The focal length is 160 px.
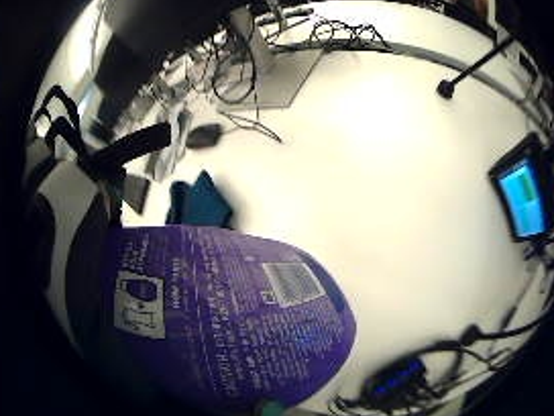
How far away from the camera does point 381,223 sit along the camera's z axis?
172 millimetres

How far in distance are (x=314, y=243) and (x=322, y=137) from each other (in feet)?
0.55

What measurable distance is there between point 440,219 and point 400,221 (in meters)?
0.06

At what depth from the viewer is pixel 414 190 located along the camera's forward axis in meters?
0.16

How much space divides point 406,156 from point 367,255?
5.96 inches

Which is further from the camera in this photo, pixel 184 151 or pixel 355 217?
pixel 184 151

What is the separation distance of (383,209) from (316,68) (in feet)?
1.17

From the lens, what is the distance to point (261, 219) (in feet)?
0.80

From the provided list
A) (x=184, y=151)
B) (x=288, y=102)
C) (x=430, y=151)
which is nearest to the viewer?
(x=430, y=151)

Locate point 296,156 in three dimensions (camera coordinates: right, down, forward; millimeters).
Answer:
(30, -84, 245)

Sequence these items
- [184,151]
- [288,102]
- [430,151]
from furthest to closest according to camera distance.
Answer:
[184,151] → [288,102] → [430,151]

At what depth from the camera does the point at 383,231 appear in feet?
0.56

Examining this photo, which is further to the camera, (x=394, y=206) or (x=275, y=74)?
(x=275, y=74)

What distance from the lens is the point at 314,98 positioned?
25.8 cm

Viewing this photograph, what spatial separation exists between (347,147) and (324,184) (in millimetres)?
69

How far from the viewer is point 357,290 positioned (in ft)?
0.56

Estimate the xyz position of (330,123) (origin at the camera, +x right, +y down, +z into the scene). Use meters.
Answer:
(0.089, -0.143, 0.231)

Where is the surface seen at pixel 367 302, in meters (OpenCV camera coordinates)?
(0.106, 0.123, 0.161)

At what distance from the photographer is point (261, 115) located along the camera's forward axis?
301 mm

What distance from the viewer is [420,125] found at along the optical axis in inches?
6.34

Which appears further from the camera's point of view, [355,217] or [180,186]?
[180,186]

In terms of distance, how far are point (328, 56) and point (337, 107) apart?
0.22 m

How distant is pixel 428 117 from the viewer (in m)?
0.15
